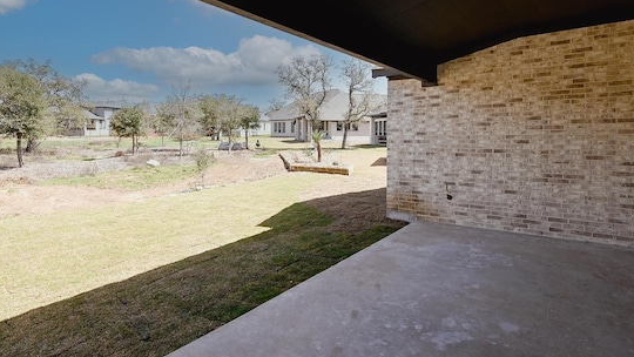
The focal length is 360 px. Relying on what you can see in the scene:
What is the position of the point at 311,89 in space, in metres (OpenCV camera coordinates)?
(-0.46, -7.12, 28.99)

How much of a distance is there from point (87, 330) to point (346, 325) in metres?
2.11

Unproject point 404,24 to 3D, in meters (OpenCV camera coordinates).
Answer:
(1.01, -1.79, 4.23)

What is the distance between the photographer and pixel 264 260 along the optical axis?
4.54 m

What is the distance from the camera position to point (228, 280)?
3.89 meters

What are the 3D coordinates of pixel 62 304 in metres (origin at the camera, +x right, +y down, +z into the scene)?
(-2.46, 1.22, 3.39)

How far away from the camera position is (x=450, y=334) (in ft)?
8.50

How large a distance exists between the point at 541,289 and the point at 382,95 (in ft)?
95.3

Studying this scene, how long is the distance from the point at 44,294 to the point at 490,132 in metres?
6.21

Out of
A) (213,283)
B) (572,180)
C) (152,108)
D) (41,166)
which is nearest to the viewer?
(213,283)

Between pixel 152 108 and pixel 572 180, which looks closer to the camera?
pixel 572 180

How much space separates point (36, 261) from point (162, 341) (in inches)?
130

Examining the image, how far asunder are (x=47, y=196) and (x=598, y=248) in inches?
502

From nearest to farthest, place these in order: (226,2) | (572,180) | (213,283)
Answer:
(226,2) → (213,283) → (572,180)

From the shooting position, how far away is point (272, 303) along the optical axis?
307 cm

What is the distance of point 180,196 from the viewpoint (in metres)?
9.80

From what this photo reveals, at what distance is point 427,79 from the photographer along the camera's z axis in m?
5.82

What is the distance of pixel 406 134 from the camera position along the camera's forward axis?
6.43 m

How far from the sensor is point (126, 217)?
727 cm

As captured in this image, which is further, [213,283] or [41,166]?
[41,166]

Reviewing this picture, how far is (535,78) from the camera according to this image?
17.4ft

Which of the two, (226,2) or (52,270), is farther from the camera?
(52,270)

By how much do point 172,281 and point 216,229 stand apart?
2362mm
